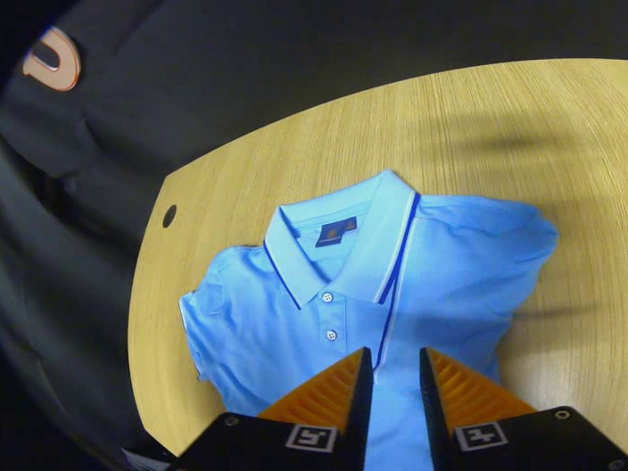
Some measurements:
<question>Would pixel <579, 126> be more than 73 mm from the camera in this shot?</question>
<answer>yes</answer>
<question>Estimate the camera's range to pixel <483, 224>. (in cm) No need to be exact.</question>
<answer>19</answer>
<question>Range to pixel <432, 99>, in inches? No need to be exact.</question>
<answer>10</answer>
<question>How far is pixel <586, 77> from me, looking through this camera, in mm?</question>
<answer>149</answer>
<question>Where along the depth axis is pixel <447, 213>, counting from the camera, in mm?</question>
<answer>206</answer>
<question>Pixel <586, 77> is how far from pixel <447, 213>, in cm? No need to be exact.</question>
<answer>25</answer>
